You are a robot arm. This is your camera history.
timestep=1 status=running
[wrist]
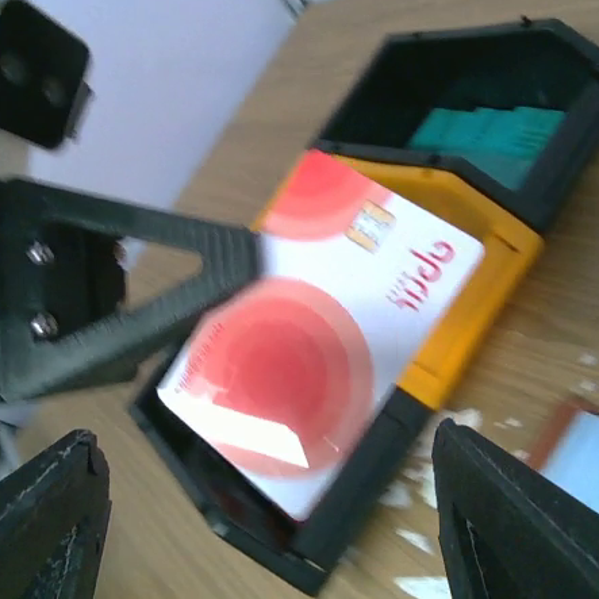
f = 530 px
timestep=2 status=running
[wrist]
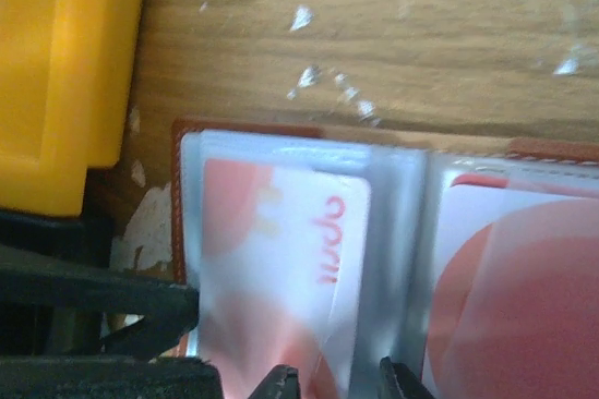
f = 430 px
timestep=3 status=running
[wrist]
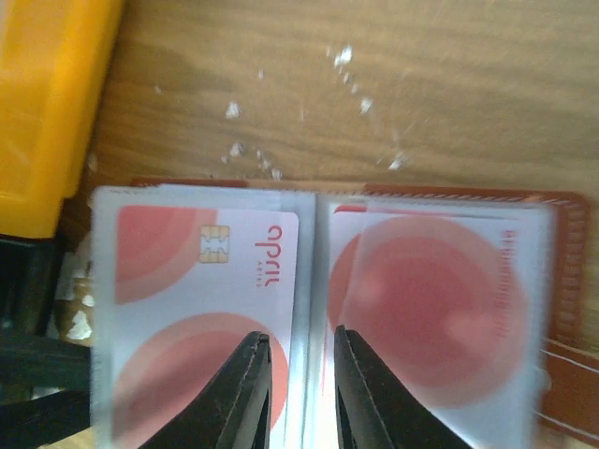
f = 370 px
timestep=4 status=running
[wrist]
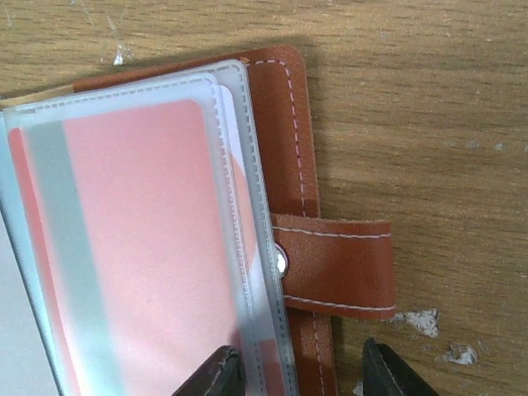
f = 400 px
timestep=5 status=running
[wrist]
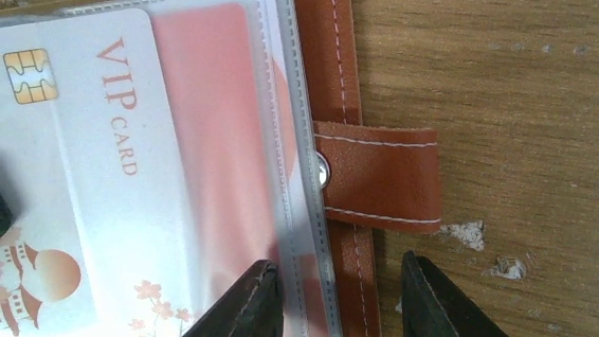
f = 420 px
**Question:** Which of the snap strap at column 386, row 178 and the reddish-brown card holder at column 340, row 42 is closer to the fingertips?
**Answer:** The snap strap is nearest.

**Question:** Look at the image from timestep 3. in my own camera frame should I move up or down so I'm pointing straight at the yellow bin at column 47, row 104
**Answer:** Move up in the image.

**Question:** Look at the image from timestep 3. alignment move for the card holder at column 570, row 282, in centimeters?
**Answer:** I'd say 7.1 cm right and 1.6 cm up.

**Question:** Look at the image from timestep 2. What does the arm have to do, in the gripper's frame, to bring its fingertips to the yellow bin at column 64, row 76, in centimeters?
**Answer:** I'd say 7.5 cm left, 6.1 cm up and 5.2 cm forward.

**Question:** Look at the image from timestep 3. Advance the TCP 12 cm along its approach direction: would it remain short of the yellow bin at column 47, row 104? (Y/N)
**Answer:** N

